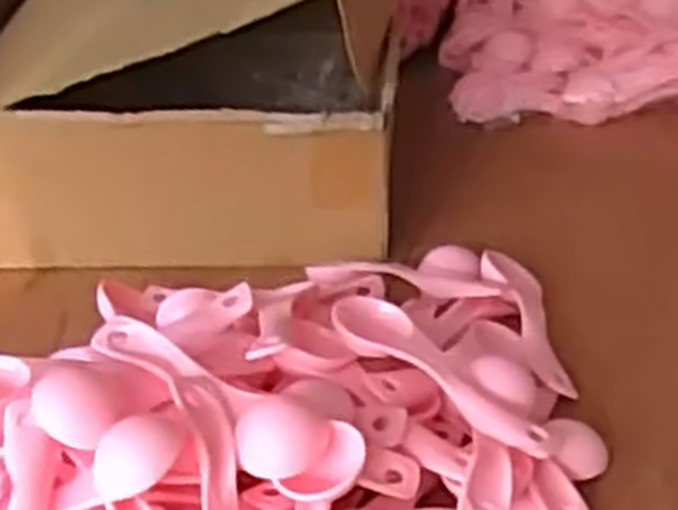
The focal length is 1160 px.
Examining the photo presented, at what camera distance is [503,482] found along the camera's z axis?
0.458 metres

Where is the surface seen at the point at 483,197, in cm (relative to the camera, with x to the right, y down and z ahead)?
(9.1, -3.5, 74.0)

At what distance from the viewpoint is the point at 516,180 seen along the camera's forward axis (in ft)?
2.490

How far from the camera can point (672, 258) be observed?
656 millimetres

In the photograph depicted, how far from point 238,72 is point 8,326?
0.908 ft

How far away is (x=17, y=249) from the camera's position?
0.693m

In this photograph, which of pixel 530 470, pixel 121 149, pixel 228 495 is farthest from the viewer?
pixel 121 149

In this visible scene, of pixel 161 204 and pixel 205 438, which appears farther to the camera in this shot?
pixel 161 204

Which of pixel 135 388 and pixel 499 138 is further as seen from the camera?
pixel 499 138

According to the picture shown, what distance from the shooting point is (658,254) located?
66.2 cm

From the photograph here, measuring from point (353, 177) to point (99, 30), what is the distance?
0.634 ft

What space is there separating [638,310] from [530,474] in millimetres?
168

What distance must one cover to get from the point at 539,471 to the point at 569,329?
5.40 inches

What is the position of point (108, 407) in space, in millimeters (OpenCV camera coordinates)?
(-90, 60, 448)

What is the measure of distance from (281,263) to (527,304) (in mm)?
161

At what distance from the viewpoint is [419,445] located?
485 mm

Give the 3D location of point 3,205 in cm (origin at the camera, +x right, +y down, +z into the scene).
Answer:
(-19.4, -2.8, 67.3)

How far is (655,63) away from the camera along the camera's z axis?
2.775 ft

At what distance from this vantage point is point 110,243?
68.5 cm

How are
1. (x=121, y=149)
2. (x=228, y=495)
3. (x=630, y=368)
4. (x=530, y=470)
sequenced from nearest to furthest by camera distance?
(x=228, y=495) → (x=530, y=470) → (x=630, y=368) → (x=121, y=149)

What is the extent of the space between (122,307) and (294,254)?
4.62 inches

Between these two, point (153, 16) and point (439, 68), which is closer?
point (153, 16)

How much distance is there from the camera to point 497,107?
0.851 metres
